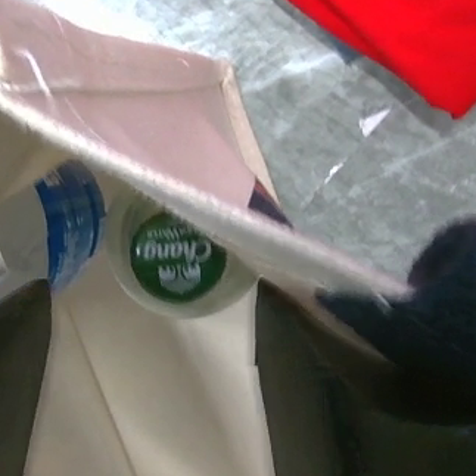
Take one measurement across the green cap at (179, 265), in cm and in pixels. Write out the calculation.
Real size ≈ 2.9 cm
Opposite edges: (134, 236), (213, 288)
Apparent size = √((213 - 134)² + (288 - 236)²) = 95 px
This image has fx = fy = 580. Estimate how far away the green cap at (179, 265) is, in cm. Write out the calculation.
Distance from the camera = focal length × real size / apparent size = 580 × 2.9 / 95 = 17.7 cm
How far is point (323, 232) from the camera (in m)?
0.32
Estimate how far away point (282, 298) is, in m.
0.13
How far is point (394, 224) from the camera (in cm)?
32.1
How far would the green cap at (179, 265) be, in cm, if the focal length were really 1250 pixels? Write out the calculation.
Distance from the camera = focal length × real size / apparent size = 1250 × 2.9 / 95 = 38.2 cm
